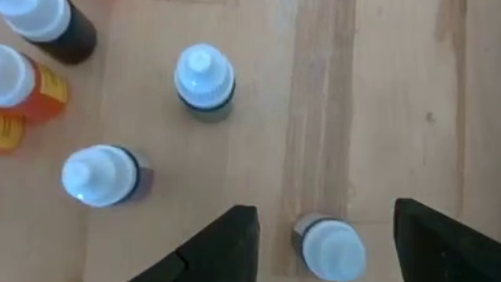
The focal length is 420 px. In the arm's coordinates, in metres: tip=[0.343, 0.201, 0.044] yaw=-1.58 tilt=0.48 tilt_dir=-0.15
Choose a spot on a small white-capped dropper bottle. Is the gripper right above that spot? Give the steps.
Small white-capped dropper bottle: pixel (327, 247)
Spot straight below the gripper: (309, 207)
Gap right in the picture ~ 0.002 m
Gap up in the picture ~ -0.010 m
Picture right, in the arm's axes = (cos(yaw), sin(yaw)) = (cos(-1.58), sin(-1.58)) = (-0.009, -1.000)
Picture up, in the arm's axes = (-sin(yaw), cos(yaw)) = (1.000, -0.009)
Move = gap right * picture right + gap up * picture up = 0.002 * (-0.009, -1.000) + (-0.010) * (1.000, -0.009) = (-0.010, -0.002) m
New position = tip + move = (0.343, 0.201) + (-0.010, -0.002) = (0.333, 0.199) m
Length of the move = sqrt((-0.010)**2 + (-0.002)**2) = 0.010 m
Lined up (within 0.02 m)? 0.010 < 0.02, so yes
